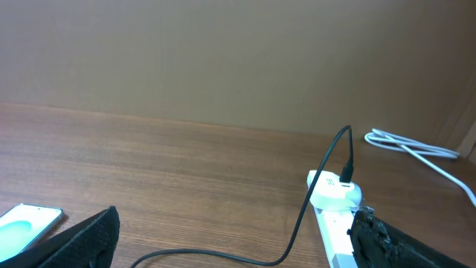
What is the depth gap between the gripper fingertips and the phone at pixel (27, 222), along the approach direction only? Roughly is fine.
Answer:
Approximately 0.15 metres.
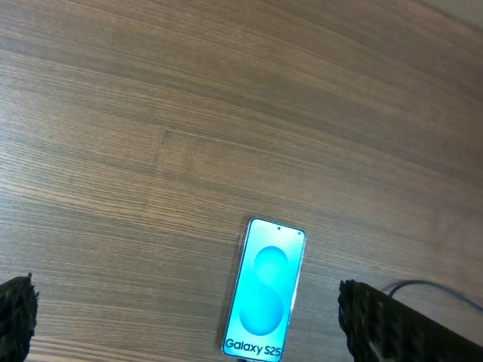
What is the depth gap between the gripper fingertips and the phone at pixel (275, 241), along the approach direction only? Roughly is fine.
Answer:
Approximately 0.22 metres.
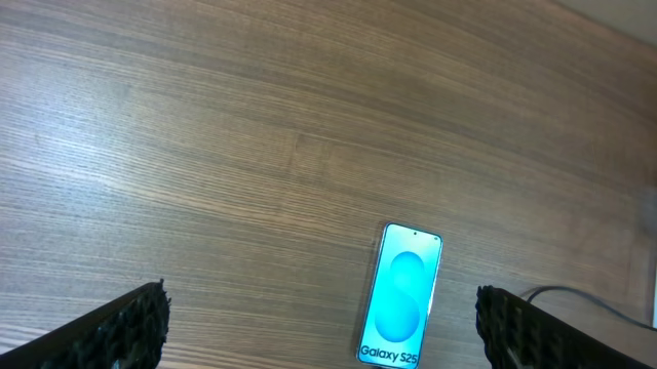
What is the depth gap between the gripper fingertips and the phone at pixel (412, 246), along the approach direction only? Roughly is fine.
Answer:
Approximately 0.22 metres.
